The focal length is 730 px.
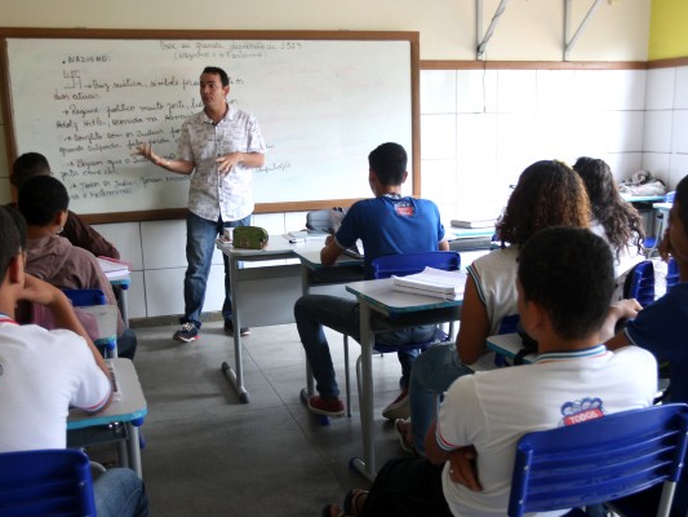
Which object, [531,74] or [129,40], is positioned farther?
[531,74]

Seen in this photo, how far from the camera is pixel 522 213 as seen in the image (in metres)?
2.20

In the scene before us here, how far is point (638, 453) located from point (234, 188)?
3621 millimetres

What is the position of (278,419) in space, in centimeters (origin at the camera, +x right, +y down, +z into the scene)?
(-31, 75, 341)

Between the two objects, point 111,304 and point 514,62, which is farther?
point 514,62

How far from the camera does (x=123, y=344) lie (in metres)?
3.09

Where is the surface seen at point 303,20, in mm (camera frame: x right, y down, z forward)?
(-269, -1599, 4917)

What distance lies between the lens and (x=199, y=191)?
4.66m

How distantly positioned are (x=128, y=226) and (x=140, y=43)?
117cm

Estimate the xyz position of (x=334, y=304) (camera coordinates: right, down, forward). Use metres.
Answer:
(-0.04, 0.19, 3.08)

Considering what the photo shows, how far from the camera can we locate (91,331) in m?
2.11

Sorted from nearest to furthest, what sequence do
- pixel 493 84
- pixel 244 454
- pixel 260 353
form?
pixel 244 454, pixel 260 353, pixel 493 84

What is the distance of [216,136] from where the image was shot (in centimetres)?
461

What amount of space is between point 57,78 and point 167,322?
1723mm

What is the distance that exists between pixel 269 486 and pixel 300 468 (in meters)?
0.18

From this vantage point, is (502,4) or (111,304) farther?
(502,4)

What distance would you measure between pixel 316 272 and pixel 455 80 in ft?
8.54

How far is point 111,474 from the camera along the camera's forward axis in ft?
5.54

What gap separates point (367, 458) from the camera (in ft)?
9.20

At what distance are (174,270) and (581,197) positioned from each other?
3357 mm

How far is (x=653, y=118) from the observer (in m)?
5.89

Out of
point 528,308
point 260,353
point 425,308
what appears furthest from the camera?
point 260,353

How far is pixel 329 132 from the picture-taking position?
5.09 m
